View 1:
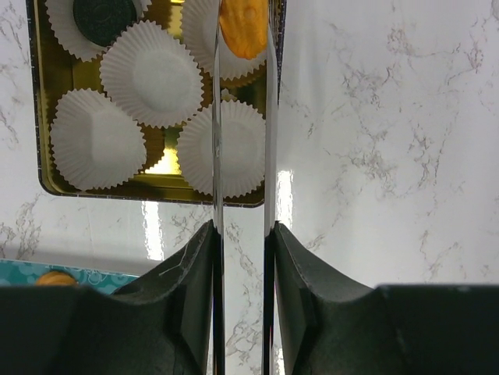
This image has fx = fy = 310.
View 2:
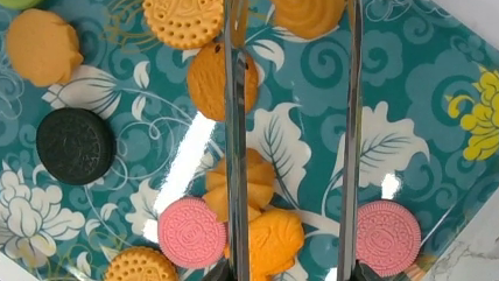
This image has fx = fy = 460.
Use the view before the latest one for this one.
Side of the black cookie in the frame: left.
